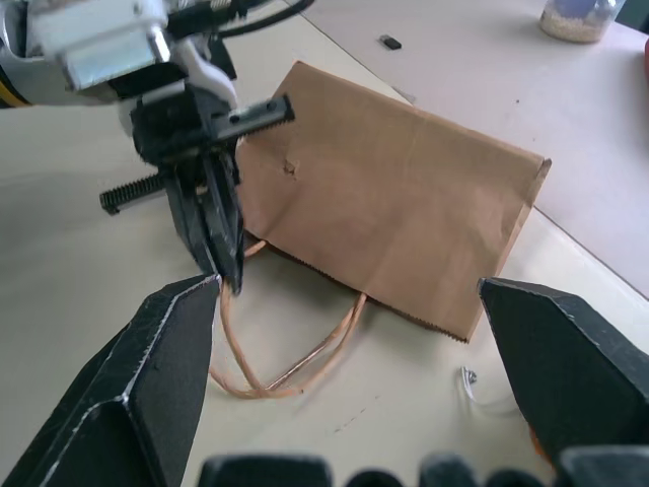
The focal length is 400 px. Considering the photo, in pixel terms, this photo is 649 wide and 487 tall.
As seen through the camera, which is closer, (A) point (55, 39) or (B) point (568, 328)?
(B) point (568, 328)

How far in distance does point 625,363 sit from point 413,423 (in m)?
0.167

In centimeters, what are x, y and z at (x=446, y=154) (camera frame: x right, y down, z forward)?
(8.4, -5.8, 25.9)

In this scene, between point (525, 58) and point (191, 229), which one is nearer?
point (191, 229)

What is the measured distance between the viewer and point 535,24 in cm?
52.3

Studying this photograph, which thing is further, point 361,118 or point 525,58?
point 525,58

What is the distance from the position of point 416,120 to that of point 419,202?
0.058 metres

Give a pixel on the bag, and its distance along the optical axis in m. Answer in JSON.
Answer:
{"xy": [406, 207], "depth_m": 0.259}

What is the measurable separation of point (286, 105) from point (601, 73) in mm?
431

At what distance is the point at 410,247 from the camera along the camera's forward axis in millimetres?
251

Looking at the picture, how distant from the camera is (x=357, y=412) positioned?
0.696 feet

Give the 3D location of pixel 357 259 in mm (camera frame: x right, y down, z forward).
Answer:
(25, 10, 252)

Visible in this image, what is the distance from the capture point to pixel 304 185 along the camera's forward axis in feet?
0.904

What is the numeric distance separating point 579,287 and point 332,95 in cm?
21.5

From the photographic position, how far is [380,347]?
0.767 feet

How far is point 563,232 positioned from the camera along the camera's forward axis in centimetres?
29.1

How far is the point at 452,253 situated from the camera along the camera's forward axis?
0.245 m

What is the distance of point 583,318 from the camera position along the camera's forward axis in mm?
70
